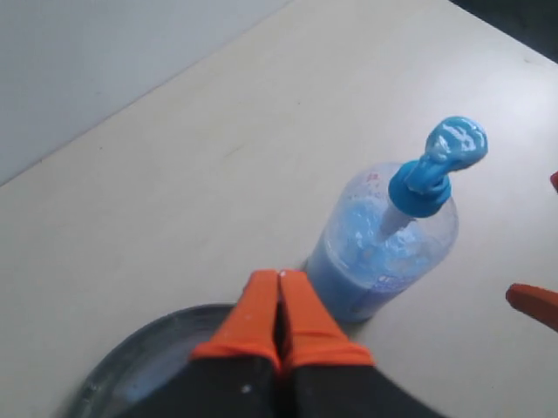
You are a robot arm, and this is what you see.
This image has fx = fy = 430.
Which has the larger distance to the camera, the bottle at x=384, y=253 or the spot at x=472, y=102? spot at x=472, y=102
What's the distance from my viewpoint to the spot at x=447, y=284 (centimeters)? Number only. 45.7
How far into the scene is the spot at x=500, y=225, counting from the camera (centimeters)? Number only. 50.2
